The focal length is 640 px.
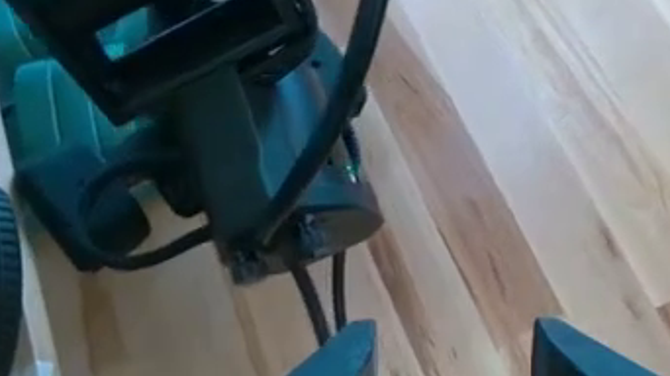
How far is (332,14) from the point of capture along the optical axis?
18.24 inches

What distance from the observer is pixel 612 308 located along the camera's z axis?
334 millimetres

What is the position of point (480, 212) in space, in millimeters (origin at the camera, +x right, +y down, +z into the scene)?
(89, 15, 379)

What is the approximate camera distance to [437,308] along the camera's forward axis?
37.1cm

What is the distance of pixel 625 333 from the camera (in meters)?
0.327

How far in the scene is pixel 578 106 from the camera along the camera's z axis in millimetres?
376

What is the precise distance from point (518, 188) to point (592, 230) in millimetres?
50

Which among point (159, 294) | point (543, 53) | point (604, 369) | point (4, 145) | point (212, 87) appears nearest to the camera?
point (604, 369)

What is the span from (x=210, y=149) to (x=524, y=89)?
0.798 ft

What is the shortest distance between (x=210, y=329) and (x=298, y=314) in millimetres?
63

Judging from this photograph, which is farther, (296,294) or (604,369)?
(296,294)

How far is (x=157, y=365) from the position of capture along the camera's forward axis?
42.8cm

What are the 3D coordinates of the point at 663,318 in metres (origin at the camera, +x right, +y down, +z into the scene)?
(0.178, 0.070, 0.323)

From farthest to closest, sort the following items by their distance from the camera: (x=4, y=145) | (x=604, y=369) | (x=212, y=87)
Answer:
(x=4, y=145)
(x=212, y=87)
(x=604, y=369)

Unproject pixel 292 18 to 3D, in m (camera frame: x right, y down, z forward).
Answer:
(-0.013, -0.054, 0.213)

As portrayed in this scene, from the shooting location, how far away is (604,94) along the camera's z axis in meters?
0.372

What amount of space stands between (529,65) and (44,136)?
1.026 feet

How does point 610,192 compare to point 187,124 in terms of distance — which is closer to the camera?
point 187,124

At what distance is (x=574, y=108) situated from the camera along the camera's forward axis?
1.235ft

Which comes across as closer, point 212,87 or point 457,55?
point 212,87

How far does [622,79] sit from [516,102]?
0.210 ft

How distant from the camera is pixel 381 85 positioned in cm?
43.1
